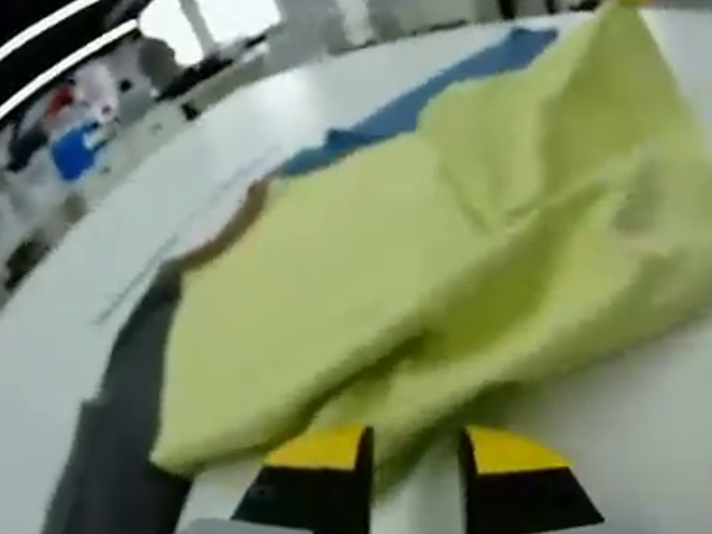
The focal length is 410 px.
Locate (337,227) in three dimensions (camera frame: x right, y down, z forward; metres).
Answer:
(-0.012, -0.026, 0.272)

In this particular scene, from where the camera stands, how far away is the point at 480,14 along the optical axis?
1.744 metres

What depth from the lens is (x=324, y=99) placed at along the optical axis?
0.578m

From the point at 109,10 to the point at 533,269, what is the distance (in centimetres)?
649.0

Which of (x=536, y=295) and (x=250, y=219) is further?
(x=250, y=219)

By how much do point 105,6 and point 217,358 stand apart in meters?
6.254

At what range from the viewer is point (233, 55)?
252.0cm

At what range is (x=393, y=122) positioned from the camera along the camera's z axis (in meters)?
0.383

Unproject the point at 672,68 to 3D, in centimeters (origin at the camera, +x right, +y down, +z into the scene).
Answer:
(29.7, -19.3, 27.3)

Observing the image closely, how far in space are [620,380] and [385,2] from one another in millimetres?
4934

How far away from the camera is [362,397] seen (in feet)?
0.502

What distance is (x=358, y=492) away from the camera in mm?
82

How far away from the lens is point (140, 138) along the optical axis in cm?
203.7

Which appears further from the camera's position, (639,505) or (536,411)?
(536,411)

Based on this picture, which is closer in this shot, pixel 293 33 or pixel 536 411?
pixel 536 411

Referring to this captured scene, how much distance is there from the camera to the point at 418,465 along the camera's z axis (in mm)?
139

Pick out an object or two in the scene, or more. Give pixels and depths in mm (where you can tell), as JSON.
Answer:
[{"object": "blue sleeve", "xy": [428, 99]}, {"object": "grey sleeve", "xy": [117, 420], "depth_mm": 223}]

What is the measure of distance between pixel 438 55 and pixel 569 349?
548 millimetres
